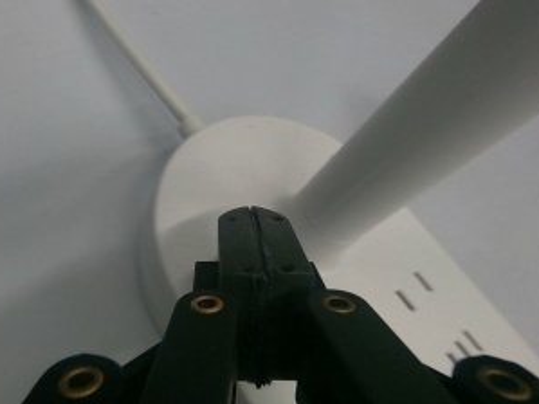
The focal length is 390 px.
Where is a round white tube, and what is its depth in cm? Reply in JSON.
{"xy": [511, 60], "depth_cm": 6.2}
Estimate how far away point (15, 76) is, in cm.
15.7
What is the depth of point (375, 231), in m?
0.138
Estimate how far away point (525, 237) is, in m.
0.219
